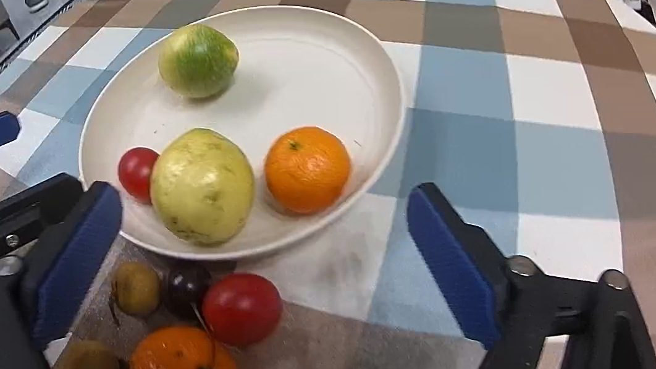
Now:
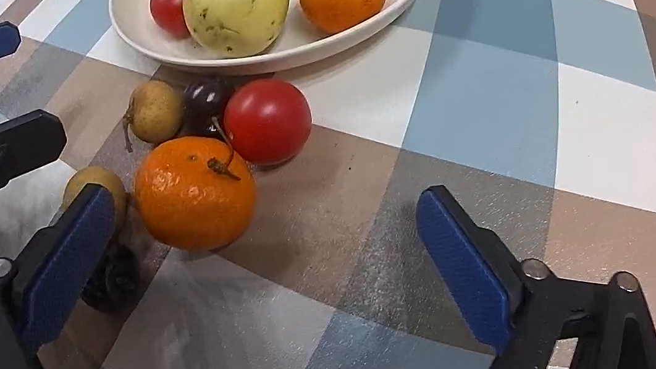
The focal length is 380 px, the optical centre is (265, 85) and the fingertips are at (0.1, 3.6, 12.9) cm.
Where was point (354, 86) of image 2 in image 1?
[322, 262]
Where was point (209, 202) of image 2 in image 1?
out of view
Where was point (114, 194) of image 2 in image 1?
[109, 362]
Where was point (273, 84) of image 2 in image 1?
[247, 280]
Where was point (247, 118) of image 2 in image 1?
[224, 311]
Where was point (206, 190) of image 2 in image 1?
out of view
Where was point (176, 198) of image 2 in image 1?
out of view
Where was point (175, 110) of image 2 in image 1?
[157, 293]
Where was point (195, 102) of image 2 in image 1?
[175, 288]
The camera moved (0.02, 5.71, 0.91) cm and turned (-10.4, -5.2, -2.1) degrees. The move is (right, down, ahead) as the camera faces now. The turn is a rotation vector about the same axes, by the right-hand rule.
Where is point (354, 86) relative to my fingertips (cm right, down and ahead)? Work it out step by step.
Same point in image 1: (322, 262)
Lens distortion: too large to triangulate
Estimated depth ≈ 17.8 cm
Right of the camera = (x - centre x) × depth / focal length = (354 - 265) × 17.8 / 380 = 4.2 cm
Down from the camera = (y - centre y) × depth / focal length = (86 - 85) × 17.8 / 380 = 0.0 cm
Offset = (right, down, depth) - fingertips = (4.2, 0.0, 17.8) - (0.1, 3.6, 12.9) = (4.1, -3.6, 4.9) cm
Between the fingers? no
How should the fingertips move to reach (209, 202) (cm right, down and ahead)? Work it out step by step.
Same point in image 1: out of view, so can't triangulate
Estimated depth ≈ 12.3 cm
Right of the camera ≈ -1.9 cm
Down from the camera ≈ 4.0 cm
Offset = (right, down, depth) - fingertips = (-1.9, 4.0, 12.3) - (0.1, 3.6, 12.9) = (-2.0, 0.4, -0.6) cm
Between the fingers? maybe
